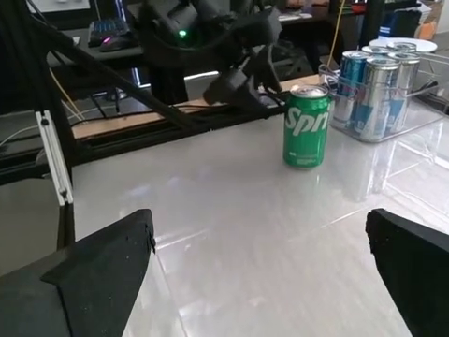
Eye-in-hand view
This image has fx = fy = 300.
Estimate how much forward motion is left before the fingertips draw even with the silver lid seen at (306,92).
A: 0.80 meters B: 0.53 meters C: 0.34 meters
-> C: 0.34 meters
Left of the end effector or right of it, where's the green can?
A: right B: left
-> A: right
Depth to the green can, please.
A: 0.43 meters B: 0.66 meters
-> A: 0.43 meters
